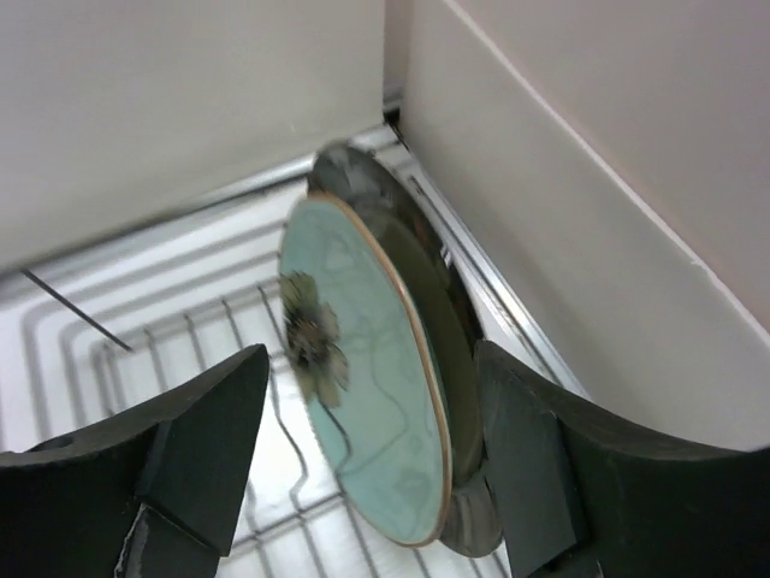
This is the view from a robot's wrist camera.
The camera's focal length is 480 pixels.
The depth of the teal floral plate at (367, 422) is twenty-five centimetres.
